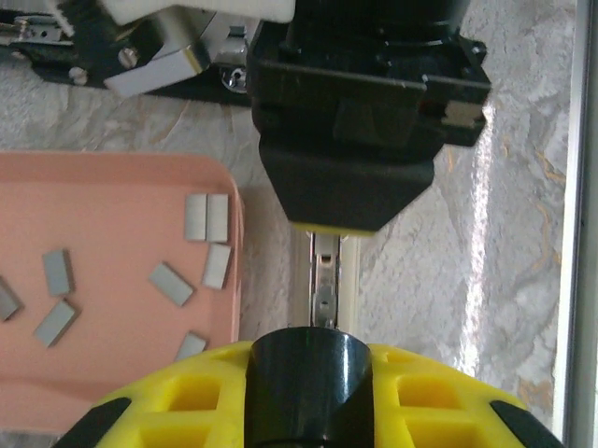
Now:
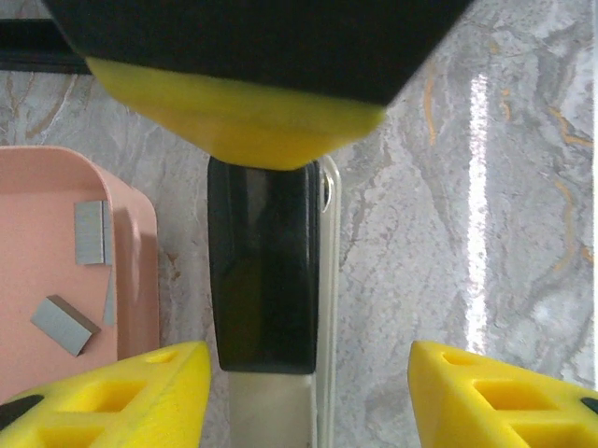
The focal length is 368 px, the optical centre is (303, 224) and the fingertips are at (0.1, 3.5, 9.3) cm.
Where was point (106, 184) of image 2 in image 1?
[233, 182]
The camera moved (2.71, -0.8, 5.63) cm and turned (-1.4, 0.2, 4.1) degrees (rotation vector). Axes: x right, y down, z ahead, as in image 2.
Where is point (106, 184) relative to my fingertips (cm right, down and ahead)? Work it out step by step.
Match in image 1: (233, 182)
Lens distortion: small
Without the rotation = (233, 182) rotated by (1.4, -0.2, -4.1) degrees = (228, 178)
Shift in x = 228 - 106 = 122 px
Pixels from centre = 228 - 303 = -75 px
Depth = (focal length · move right - pixels from centre · move ahead) / shift = (368 · 2.71 - (-75) · 5.63) / 122 = (997.28 - (-422.25)) / 122 = 1419.53 / 122 = 11.6 cm
Right of the camera = (x - centre x) · depth / focal length = (106 - 303) · 11.6 / 368 = -6.2 cm
Down from the camera = (y - centre y) · depth / focal length = (184 - 224) · 11.6 / 368 = -1.3 cm
From the fingertips = (right, down, depth) - fingertips = (-6.2, -1.3, 11.6) - (0.1, 3.5, 9.3) = (-6.3, -4.8, 2.3) cm
If I closed now, would that point be between the fingertips? no
